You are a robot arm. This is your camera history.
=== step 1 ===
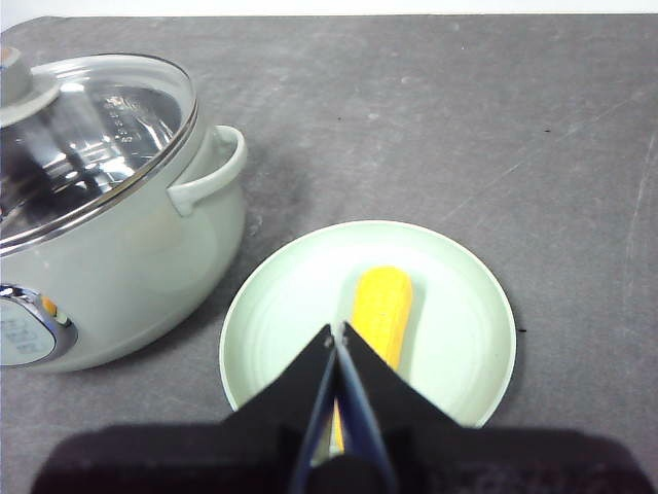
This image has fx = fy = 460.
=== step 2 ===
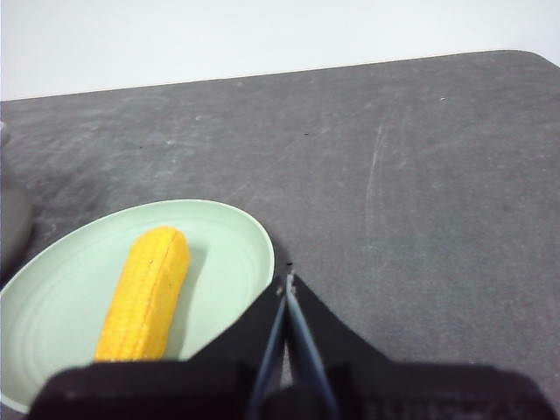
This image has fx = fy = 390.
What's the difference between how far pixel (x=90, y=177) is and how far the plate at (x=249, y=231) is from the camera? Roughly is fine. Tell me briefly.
Approximately 16 cm.
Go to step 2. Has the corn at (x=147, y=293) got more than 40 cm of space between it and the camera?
no
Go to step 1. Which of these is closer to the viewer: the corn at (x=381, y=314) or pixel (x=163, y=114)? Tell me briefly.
The corn at (x=381, y=314), by the look of it.
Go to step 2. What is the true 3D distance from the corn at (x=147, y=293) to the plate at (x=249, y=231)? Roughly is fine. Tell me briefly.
Estimated: 10 cm.
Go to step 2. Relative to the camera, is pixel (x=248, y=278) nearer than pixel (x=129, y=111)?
yes
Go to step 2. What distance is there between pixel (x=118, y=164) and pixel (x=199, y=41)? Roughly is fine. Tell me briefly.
Roughly 34 cm in a straight line.
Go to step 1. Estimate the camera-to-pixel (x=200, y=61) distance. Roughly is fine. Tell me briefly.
The camera is 71 cm from pixel (x=200, y=61).
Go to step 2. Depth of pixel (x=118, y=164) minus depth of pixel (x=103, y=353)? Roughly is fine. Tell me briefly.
The gap is 29 cm.
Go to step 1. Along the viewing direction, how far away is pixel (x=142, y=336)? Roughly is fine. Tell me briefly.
33 cm, roughly.
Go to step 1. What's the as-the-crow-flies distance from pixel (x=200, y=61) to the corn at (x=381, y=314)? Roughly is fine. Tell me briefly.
The distance is about 57 cm.
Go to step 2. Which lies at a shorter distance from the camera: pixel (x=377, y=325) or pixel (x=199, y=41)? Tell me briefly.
Pixel (x=377, y=325) is closer to the camera.
